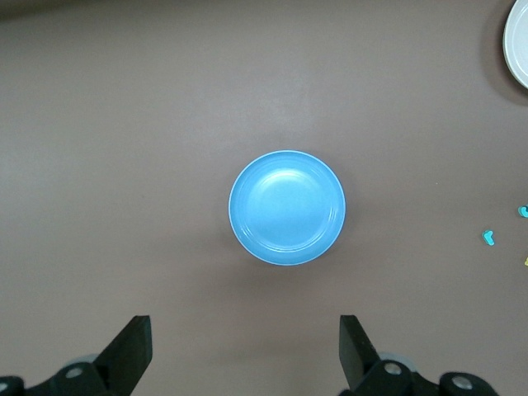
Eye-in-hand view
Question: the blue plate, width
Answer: Looks like 0.197 metres.

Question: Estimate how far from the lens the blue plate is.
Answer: Maybe 0.560 metres.

